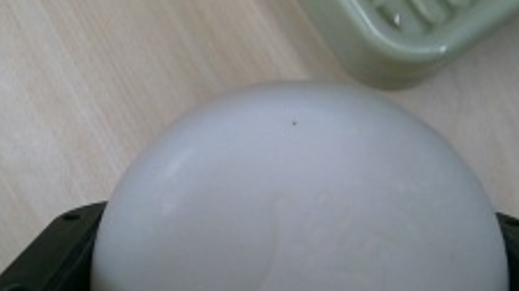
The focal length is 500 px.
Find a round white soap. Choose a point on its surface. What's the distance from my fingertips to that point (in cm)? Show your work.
Where the fingertips would meet: at (274, 225), depth ≈ 11.2 cm
Round white soap: at (301, 262), depth ≈ 6.7 cm
Ahead = object depth - fingertip depth = 6.7 - 11.2 = -4.5 cm
Right of the fingertips ≈ 0.0 cm
Down from the fingertips ≈ 0.2 cm
Straight-line distance = √(ahead² + right² + down²) = √((-4.5)² + 0.0² + 0.2²) = 4.5 cm
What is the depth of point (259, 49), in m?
0.17
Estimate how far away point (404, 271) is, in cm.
6.8
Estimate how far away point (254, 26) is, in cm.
17.4
